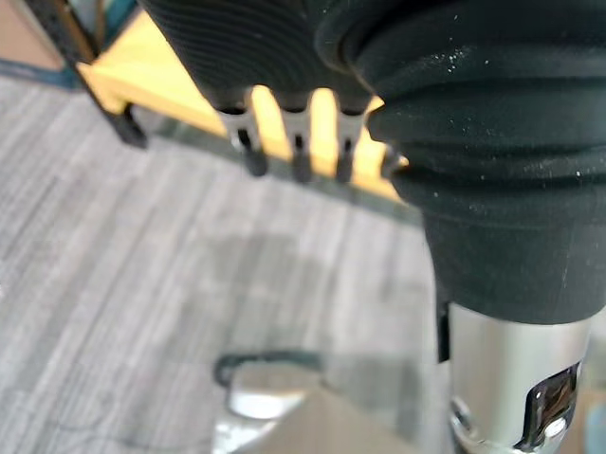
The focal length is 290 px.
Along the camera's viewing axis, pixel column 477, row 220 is 6.1 cm out.
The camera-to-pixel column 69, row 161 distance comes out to 58.6 cm.
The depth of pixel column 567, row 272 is 5.9 cm.
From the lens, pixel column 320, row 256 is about 60.7 cm away.
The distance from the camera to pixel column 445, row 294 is 7.8 cm.
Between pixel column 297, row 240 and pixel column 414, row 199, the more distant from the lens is pixel column 297, row 240.
